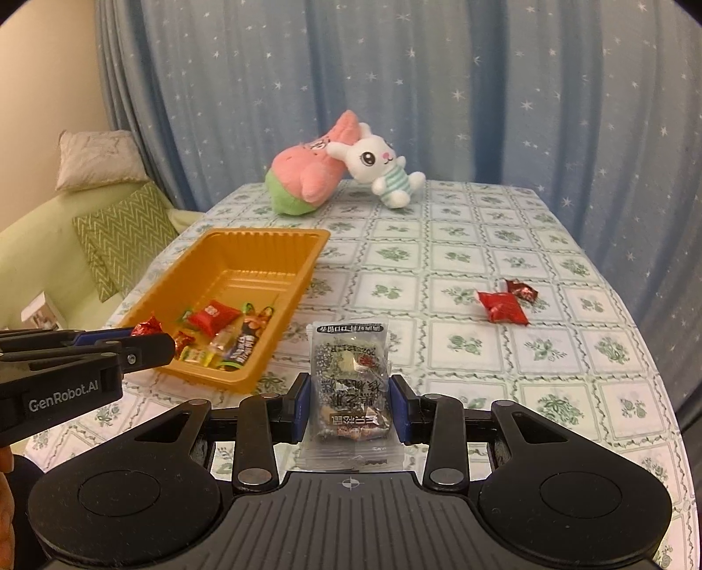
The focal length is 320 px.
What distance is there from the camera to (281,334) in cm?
37.4

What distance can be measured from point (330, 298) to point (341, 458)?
32.1cm

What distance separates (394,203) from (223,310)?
379 millimetres

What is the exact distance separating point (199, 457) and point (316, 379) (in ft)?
0.25

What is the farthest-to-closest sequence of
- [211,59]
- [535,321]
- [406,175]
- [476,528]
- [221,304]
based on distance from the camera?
[211,59] > [406,175] > [221,304] > [535,321] > [476,528]

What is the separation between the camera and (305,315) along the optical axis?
1.364ft

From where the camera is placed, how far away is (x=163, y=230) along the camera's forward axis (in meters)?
1.18

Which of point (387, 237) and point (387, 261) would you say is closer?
point (387, 261)

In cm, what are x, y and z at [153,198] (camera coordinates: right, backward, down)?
(-82.9, -116.0, -44.3)

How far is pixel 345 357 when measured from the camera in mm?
146

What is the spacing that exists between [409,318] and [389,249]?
6.19 inches

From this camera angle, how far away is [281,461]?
23.8 centimetres

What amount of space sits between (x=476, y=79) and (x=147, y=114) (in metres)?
1.30

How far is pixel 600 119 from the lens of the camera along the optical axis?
0.54m

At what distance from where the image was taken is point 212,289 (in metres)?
0.47

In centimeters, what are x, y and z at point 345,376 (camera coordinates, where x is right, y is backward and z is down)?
(-0.2, -14.0, 3.2)

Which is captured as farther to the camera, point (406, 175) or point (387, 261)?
point (406, 175)

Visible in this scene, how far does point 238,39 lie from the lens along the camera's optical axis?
756mm

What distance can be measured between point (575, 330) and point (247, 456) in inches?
16.45

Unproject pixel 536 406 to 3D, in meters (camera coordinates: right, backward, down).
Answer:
(0.186, -0.278, 0.103)

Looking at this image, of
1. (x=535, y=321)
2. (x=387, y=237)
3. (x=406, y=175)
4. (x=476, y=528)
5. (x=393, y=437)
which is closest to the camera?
(x=476, y=528)

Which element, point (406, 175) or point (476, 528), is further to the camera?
point (406, 175)

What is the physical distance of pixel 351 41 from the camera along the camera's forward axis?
66.5 centimetres
